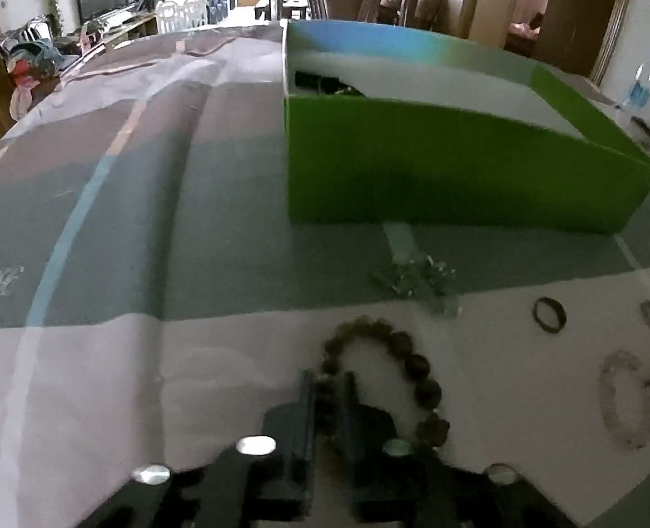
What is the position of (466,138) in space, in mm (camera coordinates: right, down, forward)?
(67, -61, 145)

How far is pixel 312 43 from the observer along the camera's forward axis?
0.902 ft

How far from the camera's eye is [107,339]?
13.0cm

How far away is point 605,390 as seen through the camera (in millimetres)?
128

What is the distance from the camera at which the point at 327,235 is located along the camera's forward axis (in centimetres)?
18.0

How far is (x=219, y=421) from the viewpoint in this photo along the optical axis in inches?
4.55

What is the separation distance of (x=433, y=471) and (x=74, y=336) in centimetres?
16.2

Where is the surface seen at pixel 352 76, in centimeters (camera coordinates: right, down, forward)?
(2.5, -17.7, 28.6)

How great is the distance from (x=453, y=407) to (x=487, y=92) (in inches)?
12.11

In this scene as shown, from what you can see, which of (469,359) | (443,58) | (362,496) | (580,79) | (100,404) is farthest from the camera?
(580,79)

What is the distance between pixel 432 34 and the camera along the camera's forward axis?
10.73 inches

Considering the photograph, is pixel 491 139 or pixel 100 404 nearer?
pixel 100 404

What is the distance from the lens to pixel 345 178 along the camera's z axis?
162 mm

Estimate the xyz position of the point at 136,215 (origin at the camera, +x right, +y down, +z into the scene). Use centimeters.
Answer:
(-11.1, -3.0, 17.9)

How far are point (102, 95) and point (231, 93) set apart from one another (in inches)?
7.43

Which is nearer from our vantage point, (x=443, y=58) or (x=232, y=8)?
(x=443, y=58)

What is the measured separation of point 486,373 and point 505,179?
0.104 m

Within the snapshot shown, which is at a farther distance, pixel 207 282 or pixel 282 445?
pixel 207 282

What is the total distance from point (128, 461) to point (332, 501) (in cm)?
7.9

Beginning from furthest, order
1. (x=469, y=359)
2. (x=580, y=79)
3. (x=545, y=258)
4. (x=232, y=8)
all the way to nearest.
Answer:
(x=232, y=8)
(x=580, y=79)
(x=545, y=258)
(x=469, y=359)

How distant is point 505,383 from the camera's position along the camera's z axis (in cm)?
13.2

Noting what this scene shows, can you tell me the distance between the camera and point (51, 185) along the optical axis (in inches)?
8.14

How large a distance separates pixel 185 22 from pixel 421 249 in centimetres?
493.5
